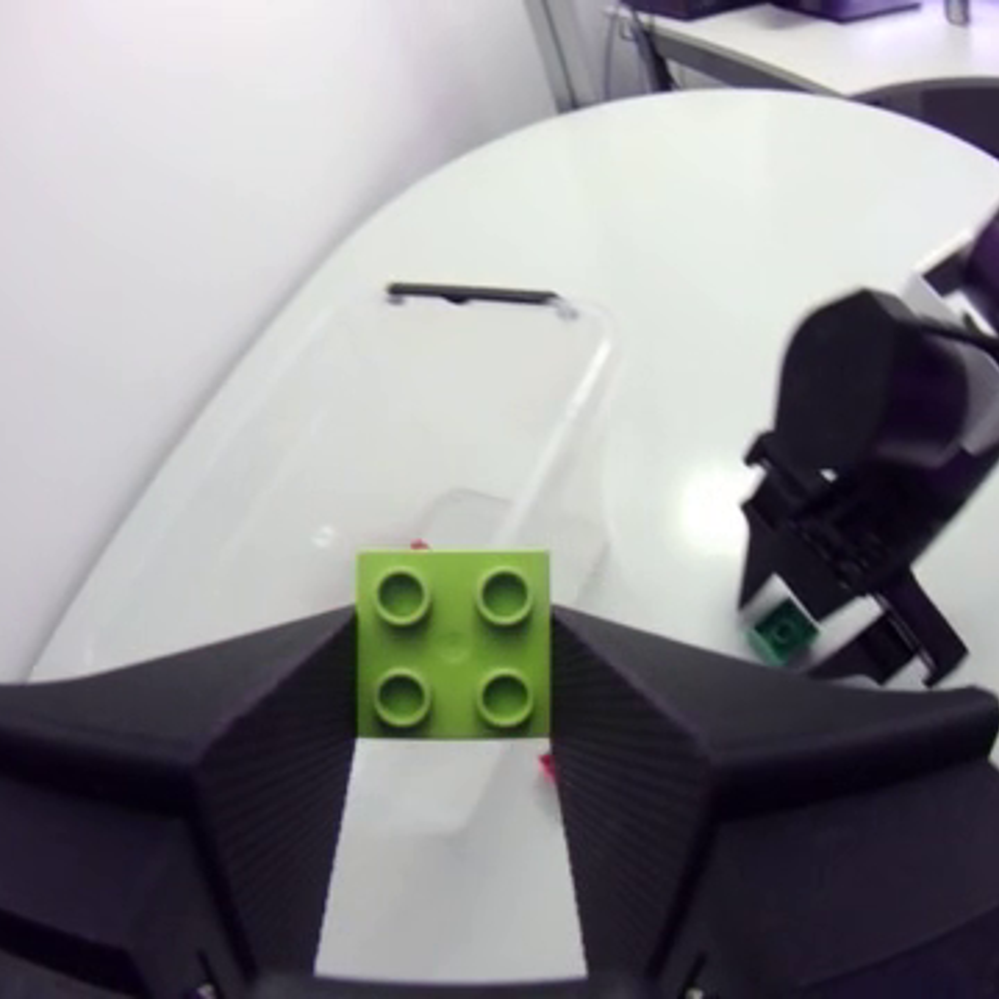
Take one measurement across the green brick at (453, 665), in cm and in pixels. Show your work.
Real size ~ 3.1 cm
Edges: (453, 550), (453, 736)
Apparent size = 736 - 550 = 186 px
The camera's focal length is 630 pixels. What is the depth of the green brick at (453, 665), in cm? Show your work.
Depth = focal length * real size / apparent size = 630 * 3.1 / 186 = 10.5 cm
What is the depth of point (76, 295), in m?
0.528
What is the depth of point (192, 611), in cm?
31.8
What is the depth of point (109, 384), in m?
0.584
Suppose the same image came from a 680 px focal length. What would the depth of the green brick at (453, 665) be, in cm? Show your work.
Depth = focal length * real size / apparent size = 680 * 3.1 / 186 = 11.3 cm
